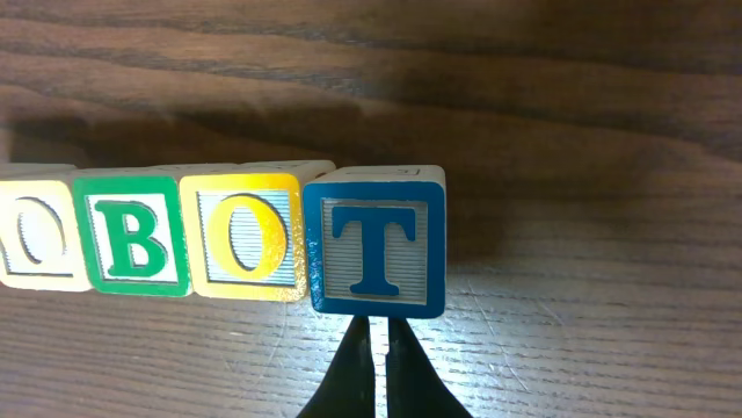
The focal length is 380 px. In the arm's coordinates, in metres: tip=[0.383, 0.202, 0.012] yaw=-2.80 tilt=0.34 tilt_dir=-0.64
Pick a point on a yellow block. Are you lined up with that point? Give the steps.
Yellow block: at (39, 238)
Where the gripper would land: (380, 311)
Error right in the picture ≈ -0.085 m
Error up in the picture ≈ 0.026 m
Picture right, in the arm's axes = (cos(yaw), sin(yaw)) = (cos(-2.80), sin(-2.80)) = (-0.942, -0.335)
Picture up, in the arm's axes = (-sin(yaw), cos(yaw)) = (0.335, -0.942)
Move = error right × picture right + error up × picture up = -0.085 × (-0.942, -0.335) + 0.026 × (0.335, -0.942) = (0.089, 0.004) m
New position = tip + move = (0.383, 0.202) + (0.089, 0.004) = (0.472, 0.206) m
Distance to move = √(0.089² + 0.004²) = 0.089 m
Lined up (within 0.02 m)? 0.089 ≥ 0.02, so no
